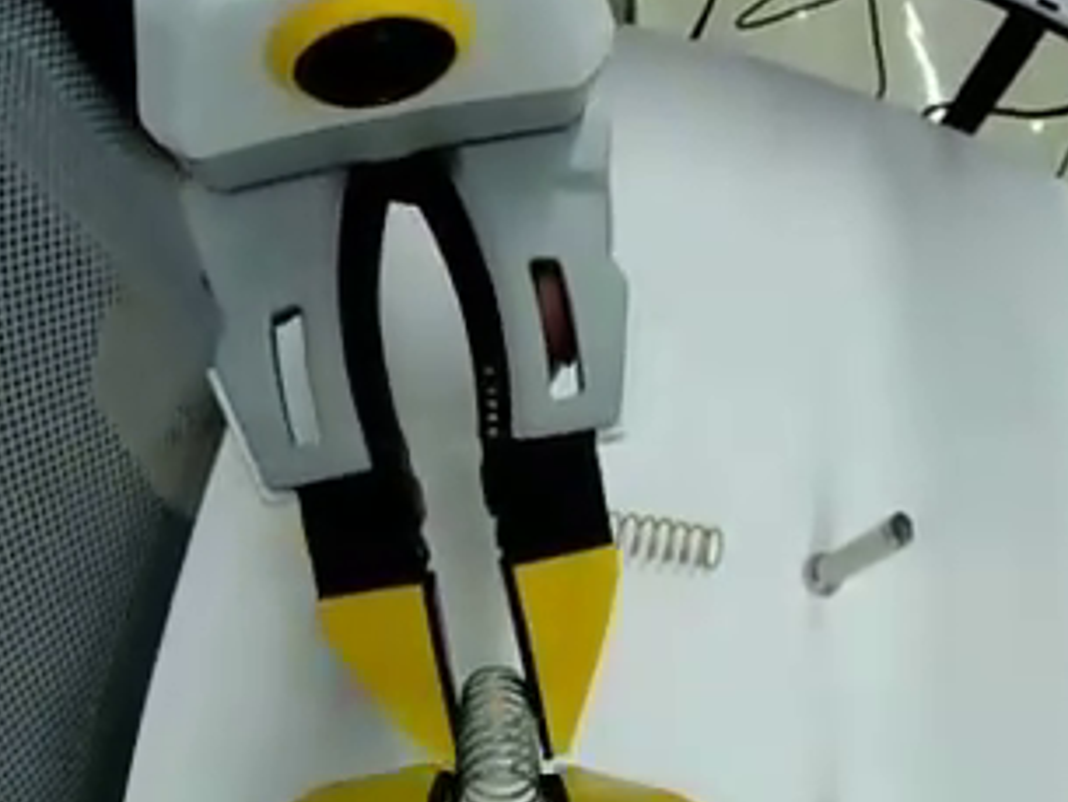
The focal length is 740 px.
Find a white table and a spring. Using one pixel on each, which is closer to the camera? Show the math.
White table: at (1048, 408), depth ≈ 30.6 cm
Spring: at (495, 744), depth ≈ 12.9 cm
Comparison: 12.9 < 30.6
Closer: spring
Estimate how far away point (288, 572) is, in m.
0.254
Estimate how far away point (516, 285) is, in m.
0.139
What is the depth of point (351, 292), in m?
0.141
